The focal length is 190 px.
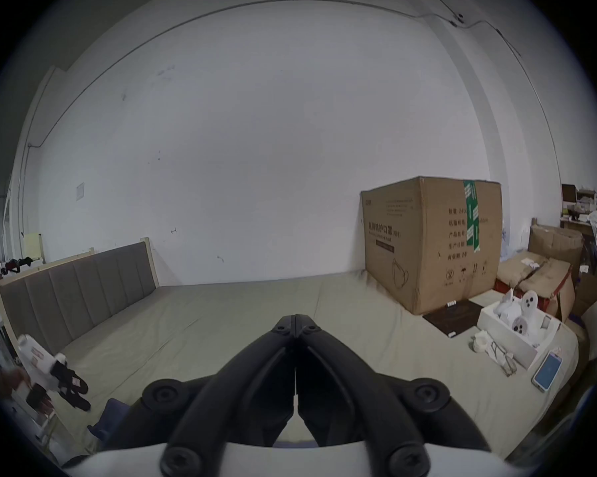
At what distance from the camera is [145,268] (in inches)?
40.64

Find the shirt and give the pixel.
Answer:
[113,418]

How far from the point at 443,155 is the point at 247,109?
4.757 ft

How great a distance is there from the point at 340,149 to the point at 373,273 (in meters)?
0.78

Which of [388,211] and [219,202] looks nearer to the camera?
[388,211]

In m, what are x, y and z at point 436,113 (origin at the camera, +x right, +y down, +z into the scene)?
(1.092, -0.982, 1.006)

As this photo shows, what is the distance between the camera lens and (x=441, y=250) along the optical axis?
1.770 ft

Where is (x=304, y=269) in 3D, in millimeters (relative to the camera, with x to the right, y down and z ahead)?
(37, 197, 1173)

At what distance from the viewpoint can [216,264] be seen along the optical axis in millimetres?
1156

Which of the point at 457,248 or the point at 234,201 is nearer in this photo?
the point at 457,248

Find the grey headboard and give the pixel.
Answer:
[78,288]

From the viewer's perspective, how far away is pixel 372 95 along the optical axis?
1.00 m

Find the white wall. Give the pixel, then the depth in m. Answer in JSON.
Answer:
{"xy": [250, 139], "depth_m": 1.053}

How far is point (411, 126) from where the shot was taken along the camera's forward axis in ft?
3.41

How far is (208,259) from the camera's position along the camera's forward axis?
1151 millimetres

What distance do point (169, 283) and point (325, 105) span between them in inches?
65.59

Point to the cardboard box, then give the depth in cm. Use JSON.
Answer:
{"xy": [430, 244], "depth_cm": 53.9}

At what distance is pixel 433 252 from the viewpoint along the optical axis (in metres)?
0.54

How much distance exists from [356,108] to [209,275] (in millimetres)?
1501

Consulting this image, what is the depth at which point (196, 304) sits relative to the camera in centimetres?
84.7
